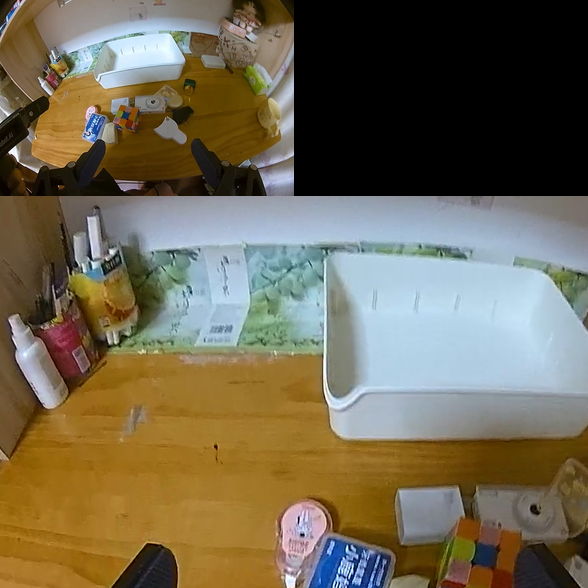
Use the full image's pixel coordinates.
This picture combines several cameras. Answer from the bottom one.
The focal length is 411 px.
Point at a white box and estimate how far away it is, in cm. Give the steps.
Position in the image: (428, 513)
Opposite edges: (428, 487), (430, 544)
Apparent size = sqrt((430 - 428)**2 + (544 - 487)**2) = 57 px
Real size ~ 4.9 cm
Depth = focal length * real size / apparent size = 411 * 4.9 / 57 = 35.3 cm
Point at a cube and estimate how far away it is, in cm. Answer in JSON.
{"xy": [477, 561], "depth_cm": 28.0}
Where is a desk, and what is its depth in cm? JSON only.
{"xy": [88, 490], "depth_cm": 36.5}
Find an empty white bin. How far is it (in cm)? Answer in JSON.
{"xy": [464, 348], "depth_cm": 51.4}
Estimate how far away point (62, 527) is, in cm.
33.6
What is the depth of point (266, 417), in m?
0.433
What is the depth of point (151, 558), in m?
0.093
